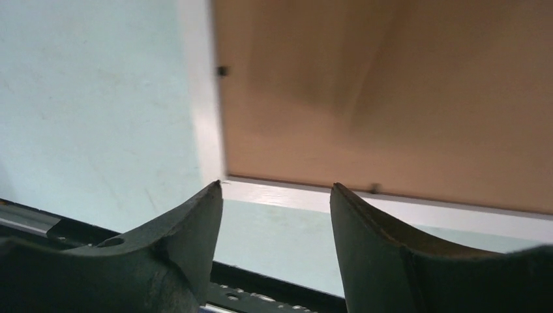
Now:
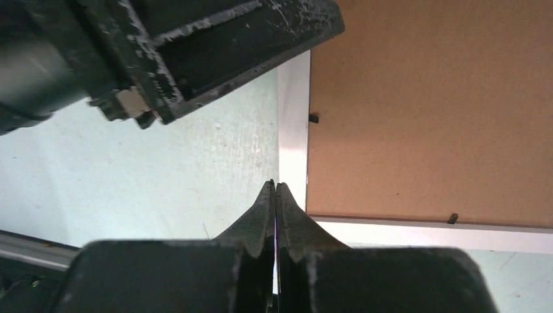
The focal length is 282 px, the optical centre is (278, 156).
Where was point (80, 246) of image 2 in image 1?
[30, 205]
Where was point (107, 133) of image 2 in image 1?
[36, 86]
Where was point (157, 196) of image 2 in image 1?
[96, 157]
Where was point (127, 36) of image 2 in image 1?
moved
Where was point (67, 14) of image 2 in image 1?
moved
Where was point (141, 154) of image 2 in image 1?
[74, 111]
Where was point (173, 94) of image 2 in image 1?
moved
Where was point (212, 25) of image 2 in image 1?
out of view
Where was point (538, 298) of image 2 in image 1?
hidden
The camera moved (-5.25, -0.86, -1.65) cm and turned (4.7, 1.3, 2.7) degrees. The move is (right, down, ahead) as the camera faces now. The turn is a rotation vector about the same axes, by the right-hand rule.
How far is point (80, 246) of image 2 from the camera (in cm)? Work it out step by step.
In image 1: (30, 205)
Lens distortion: small
Corrected for the turn = (30, 205) rotated by (-4.7, -1.3, -2.7) degrees = (17, 243)
Parallax in x = 17 − 80 = -63 px
Pixels from centre = 17 − 278 = -261 px
Depth = (focal length × move right − pixels from centre × move ahead) ÷ parallax = (282 × (-5.25) − (-261) × (-1.65)) ÷ (-63) = (-1480.5 − 430.65) ÷ (-63) = -1911.15 ÷ (-63) = 30.3 cm
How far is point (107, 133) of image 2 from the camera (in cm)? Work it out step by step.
In image 1: (36, 86)
Lens distortion: small
Corrected for the turn = (36, 86) rotated by (-4.7, -1.3, -2.7) degrees = (26, 121)
Parallax in x = 26 − 107 = -81 px
Pixels from centre = 26 − 278 = -252 px
Depth = (focal length × move right − pixels from centre × move ahead) ÷ parallax = (282 × (-5.25) − (-252) × (-1.65)) ÷ (-81) = (-1480.5 − 415.8) ÷ (-81) = -1896.3 ÷ (-81) = 23.4 cm
